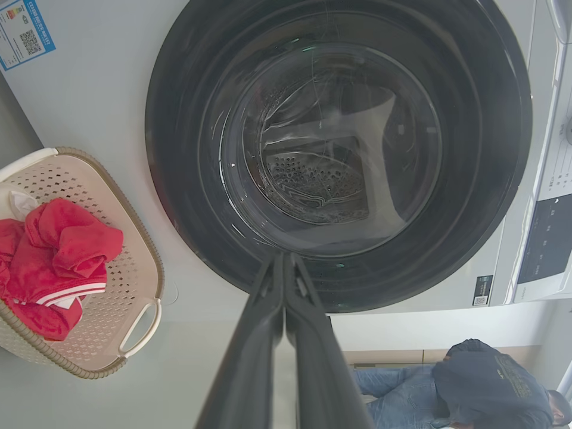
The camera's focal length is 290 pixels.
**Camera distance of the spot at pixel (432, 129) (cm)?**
39.2

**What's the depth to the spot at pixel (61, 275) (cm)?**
31.9

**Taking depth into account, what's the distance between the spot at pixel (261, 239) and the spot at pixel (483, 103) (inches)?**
13.6

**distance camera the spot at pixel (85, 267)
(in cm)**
32.3

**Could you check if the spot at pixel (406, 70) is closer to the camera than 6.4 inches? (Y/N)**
N

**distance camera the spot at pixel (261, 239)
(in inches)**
19.0

